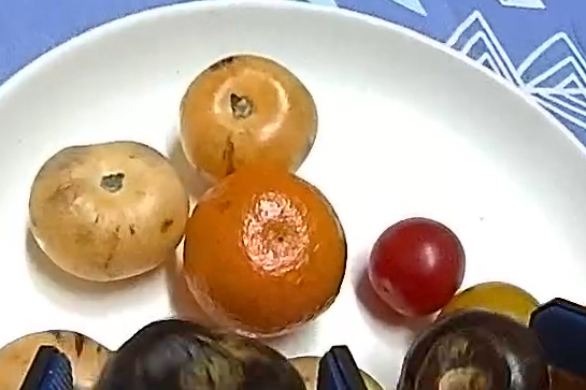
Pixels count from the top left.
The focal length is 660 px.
Does the orange fruit at pixel (261, 246) measure less than 1 in in width?
Answer: No.
The red fruit at pixel (417, 261) stays put; if you carried the orange fruit at pixel (261, 246) there, would you move it right or left across the image?
Answer: Right.
Right or left? Which way must the white plate at pixel (423, 130) be moved for it to appear horizontally centred in the photo?
Answer: Left.
To be at the orange fruit at pixel (261, 246), must the white plate at pixel (423, 130) go farther from the camera or closer to it?
Answer: Closer.
If someone slid the orange fruit at pixel (261, 246) over to the white plate at pixel (423, 130), would it travel up or down in the frame?
Answer: Up.
